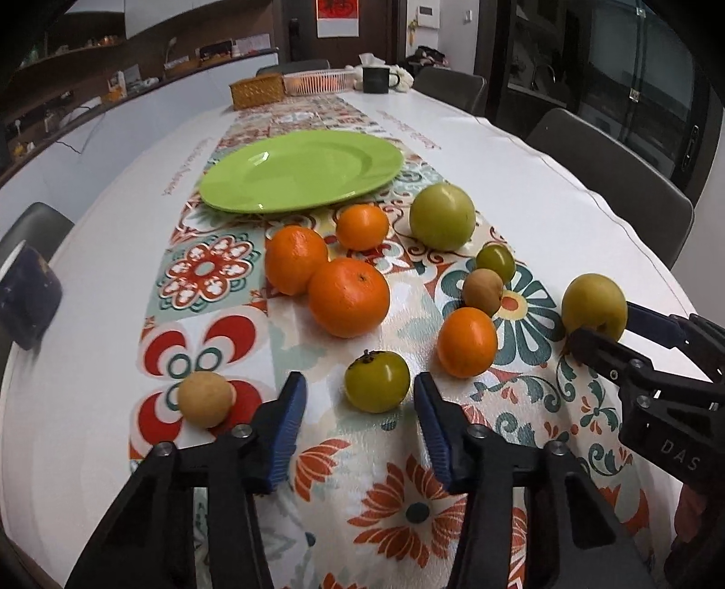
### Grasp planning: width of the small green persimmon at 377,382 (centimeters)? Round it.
Approximately 3 cm

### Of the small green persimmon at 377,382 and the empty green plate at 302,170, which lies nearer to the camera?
The small green persimmon

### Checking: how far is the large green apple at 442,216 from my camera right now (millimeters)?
Approximately 170 mm

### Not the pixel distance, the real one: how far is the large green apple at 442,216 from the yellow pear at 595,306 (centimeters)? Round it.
Approximately 11 cm

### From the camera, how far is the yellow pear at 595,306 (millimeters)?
Approximately 117 mm

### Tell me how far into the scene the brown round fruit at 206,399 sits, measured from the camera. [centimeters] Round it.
Approximately 11 cm

